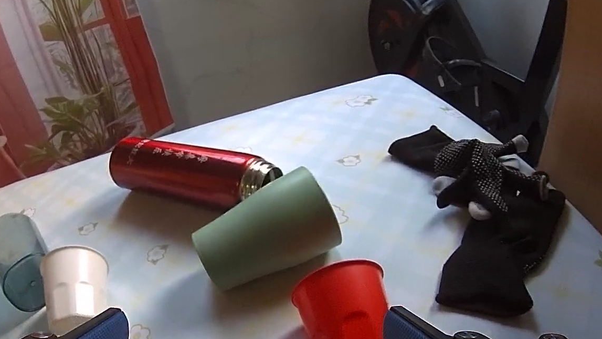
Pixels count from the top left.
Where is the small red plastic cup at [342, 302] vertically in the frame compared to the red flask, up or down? down
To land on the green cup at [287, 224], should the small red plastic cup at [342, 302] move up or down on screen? up
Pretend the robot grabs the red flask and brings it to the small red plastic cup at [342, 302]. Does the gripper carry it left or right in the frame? right
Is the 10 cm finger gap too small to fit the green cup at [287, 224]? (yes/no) no
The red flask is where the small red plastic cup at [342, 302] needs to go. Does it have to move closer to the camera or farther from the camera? farther
